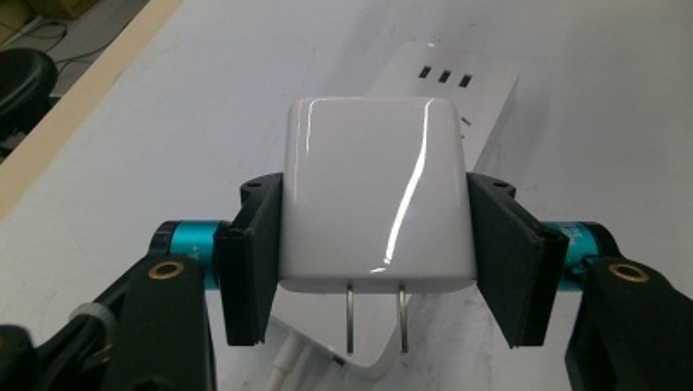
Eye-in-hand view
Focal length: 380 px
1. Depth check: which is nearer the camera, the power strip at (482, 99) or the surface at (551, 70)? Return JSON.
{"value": "power strip at (482, 99)"}
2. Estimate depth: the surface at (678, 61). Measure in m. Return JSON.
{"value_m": 0.266}
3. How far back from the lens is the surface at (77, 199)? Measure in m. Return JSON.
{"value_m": 0.288}
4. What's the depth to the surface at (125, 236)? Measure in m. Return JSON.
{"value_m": 0.260}
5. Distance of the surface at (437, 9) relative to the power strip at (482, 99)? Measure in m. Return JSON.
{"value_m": 0.158}
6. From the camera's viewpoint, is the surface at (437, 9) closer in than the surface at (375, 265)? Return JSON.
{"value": false}
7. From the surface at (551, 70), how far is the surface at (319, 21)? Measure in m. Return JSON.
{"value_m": 0.214}
